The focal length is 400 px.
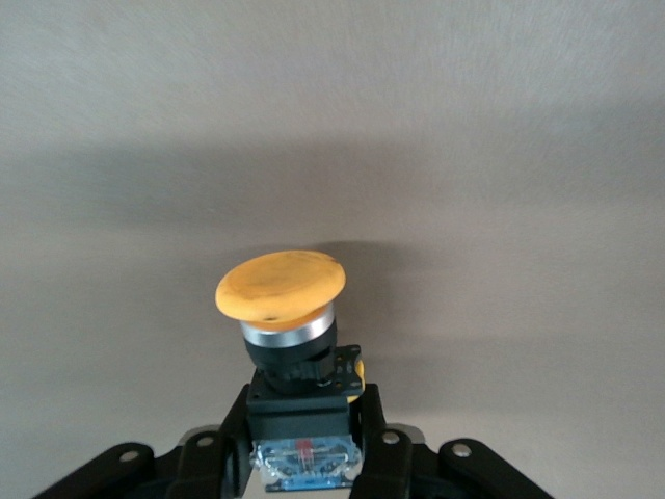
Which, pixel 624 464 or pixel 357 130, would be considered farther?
pixel 624 464

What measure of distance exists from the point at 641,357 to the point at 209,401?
0.18 metres

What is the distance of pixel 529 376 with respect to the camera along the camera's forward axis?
0.16m

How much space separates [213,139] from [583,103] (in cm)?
12.1

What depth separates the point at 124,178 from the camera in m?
0.15

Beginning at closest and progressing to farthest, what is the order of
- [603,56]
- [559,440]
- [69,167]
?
1. [603,56]
2. [69,167]
3. [559,440]

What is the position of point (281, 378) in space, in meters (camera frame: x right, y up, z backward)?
(-0.016, -0.038, -0.121)

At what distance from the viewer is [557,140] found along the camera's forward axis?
0.13m

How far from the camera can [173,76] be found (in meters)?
0.13

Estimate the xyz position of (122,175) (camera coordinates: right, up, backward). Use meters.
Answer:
(-0.078, 0.029, -0.146)

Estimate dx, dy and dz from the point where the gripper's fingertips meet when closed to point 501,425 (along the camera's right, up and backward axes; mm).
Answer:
(82, -12, -9)

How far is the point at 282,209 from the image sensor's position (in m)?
0.15

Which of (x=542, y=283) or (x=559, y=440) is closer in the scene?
(x=542, y=283)

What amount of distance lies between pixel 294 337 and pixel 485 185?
0.08 meters

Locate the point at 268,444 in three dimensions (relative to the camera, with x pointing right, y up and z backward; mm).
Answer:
(-21, -59, -125)

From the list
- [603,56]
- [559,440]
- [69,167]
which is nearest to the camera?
[603,56]

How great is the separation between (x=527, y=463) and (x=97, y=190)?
0.21 m

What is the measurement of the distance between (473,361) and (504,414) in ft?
0.10

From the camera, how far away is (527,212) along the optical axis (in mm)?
139

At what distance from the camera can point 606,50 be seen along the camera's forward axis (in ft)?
0.39

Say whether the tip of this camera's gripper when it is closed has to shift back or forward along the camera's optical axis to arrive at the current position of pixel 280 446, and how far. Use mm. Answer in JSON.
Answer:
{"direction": "back", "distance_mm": 39}

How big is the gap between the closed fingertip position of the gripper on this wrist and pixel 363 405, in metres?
0.03

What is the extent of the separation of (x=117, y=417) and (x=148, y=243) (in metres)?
0.09

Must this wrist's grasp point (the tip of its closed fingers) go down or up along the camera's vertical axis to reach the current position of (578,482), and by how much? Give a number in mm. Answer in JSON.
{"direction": "down", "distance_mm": 42}

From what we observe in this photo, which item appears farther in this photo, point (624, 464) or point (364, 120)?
point (624, 464)

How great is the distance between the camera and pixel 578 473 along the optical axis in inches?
7.06

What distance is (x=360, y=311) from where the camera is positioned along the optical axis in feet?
0.52
